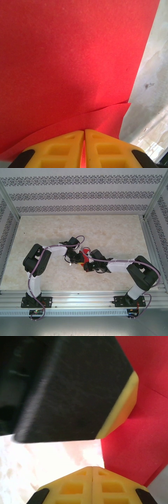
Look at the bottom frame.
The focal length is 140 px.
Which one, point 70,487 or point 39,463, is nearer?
point 70,487

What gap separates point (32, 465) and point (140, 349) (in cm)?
15.6

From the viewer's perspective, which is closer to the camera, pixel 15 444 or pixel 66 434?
pixel 66 434

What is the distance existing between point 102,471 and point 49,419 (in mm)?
49

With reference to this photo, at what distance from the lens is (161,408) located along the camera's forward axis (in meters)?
0.08

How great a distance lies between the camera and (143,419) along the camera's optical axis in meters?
0.09

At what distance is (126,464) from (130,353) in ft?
0.26

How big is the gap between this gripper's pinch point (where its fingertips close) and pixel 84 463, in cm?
2.6

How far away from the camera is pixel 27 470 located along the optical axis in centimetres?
16.6

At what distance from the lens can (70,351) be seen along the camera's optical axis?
41 millimetres

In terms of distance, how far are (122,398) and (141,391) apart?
0.04m

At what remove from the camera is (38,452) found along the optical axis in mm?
154

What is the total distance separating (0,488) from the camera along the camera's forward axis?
0.20 meters

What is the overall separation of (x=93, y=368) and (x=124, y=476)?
8.0cm

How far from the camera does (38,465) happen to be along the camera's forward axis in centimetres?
15.4

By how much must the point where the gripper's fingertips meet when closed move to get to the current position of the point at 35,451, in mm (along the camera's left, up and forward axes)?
(61, 1, 65)

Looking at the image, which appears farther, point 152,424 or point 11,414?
point 152,424

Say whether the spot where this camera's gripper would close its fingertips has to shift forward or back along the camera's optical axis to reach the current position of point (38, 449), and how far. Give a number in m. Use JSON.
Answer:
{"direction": "forward", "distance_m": 0.062}

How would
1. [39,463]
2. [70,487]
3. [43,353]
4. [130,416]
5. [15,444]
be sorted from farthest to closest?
[15,444] → [39,463] → [130,416] → [70,487] → [43,353]

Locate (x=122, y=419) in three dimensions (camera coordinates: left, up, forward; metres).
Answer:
(-0.022, 0.000, 0.079)

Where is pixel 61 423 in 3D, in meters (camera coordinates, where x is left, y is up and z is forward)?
(0.008, -0.001, 0.052)

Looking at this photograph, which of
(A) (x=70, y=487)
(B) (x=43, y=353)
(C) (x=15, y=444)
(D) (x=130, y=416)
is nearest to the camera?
(B) (x=43, y=353)

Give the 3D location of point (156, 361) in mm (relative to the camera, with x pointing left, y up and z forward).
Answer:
(-47, 37, 85)

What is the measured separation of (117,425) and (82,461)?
5.7 centimetres

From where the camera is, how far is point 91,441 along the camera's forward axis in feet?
0.37

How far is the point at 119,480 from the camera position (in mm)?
69

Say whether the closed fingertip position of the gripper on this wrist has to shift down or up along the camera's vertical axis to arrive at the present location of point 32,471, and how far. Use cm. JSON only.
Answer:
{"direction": "down", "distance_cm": 2.3}
